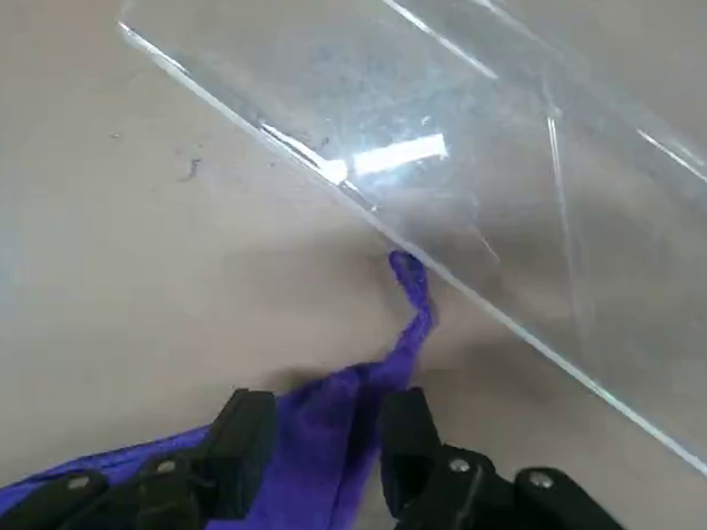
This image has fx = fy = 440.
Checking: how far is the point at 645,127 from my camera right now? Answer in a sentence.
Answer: The point at 645,127 is at a depth of 16.3 centimetres.
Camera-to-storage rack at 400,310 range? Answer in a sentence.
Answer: There isn't a storage rack in this view.
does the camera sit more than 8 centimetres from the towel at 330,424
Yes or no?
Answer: Yes
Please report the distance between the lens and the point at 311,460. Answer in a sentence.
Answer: The point at 311,460 is at a depth of 19.2 centimetres.
